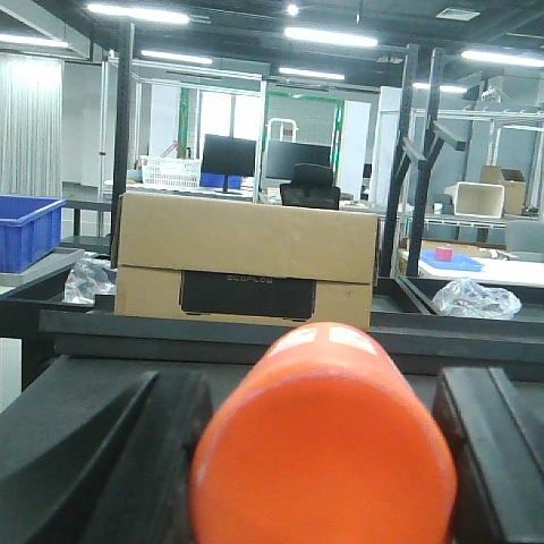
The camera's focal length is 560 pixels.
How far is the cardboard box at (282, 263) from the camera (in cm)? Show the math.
Real span: about 43.7 cm
Endpoints: (119, 253), (373, 270)
Apparent span = sqrt((373 - 119)^2 + (270 - 253)^2) = 255 px
Distance = focal length * real span / apparent span = 560 * 43.7 / 255 = 96.0 cm
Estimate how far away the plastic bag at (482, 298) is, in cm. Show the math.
Real span: about 24.5 cm
Endpoints: (435, 295), (520, 302)
Apparent span = sqrt((520 - 435)^2 + (302 - 295)^2) = 85 px
Distance = focal length * real span / apparent span = 560 * 24.5 / 85 = 161.4 cm
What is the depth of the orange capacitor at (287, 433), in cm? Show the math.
Real span: about 3.7 cm
Endpoints: (204, 433), (441, 433)
Apparent span = 441 - 204 = 237 px
Distance = focal length * real span / apparent span = 560 * 3.7 / 237 = 8.7 cm
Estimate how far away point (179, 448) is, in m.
0.083
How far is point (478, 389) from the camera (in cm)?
9.5
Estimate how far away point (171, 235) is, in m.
0.960
